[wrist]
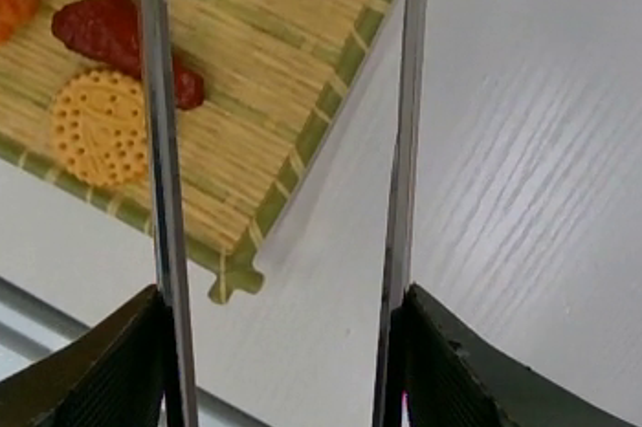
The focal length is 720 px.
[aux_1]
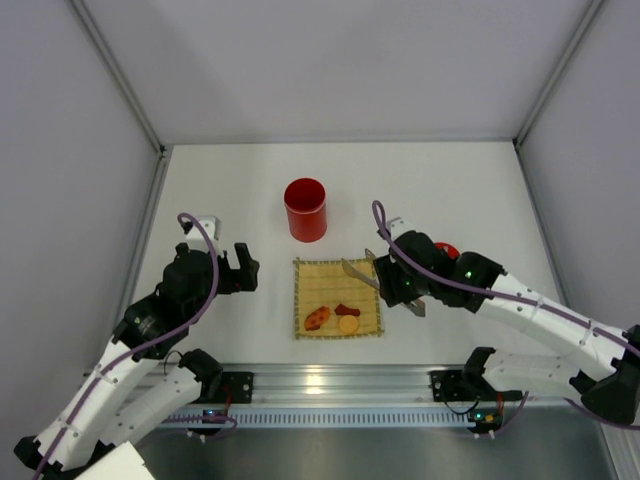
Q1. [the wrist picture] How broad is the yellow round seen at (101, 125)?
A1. ~4.0 centimeters.

